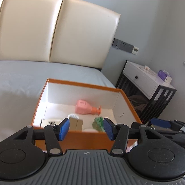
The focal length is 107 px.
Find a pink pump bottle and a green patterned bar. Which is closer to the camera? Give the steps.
Pink pump bottle: at (84, 108), depth ~ 40.5 cm
Green patterned bar: at (98, 123), depth ~ 34.8 cm
Comparison: 34.8 < 40.5
Closer to the camera: green patterned bar
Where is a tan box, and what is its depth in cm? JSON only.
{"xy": [76, 124], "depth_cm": 30.5}
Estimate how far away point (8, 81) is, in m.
0.463
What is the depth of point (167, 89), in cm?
73.1
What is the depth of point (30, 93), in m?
0.442
